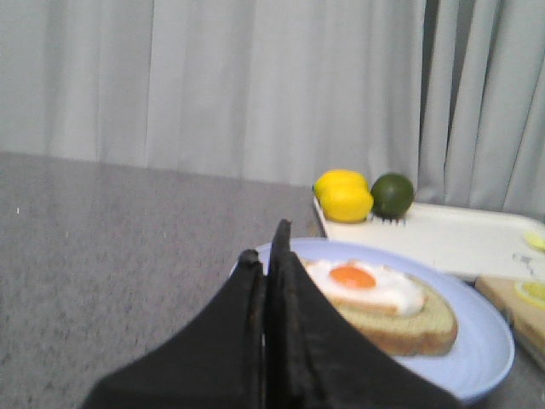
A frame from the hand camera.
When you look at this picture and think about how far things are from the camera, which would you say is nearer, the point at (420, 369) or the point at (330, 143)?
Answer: the point at (420, 369)
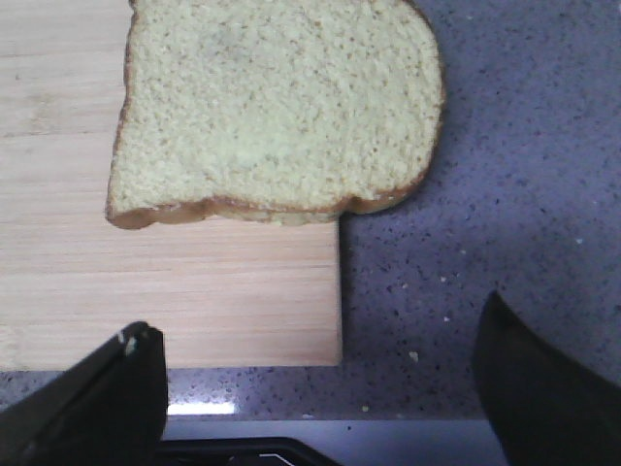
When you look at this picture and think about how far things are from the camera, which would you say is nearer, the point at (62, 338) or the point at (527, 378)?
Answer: the point at (527, 378)
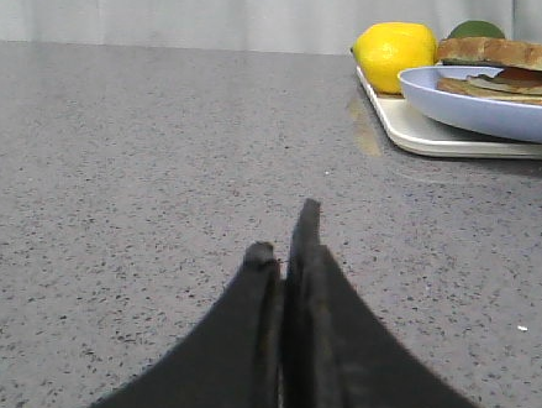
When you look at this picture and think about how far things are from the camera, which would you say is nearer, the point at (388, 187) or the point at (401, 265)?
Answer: the point at (401, 265)
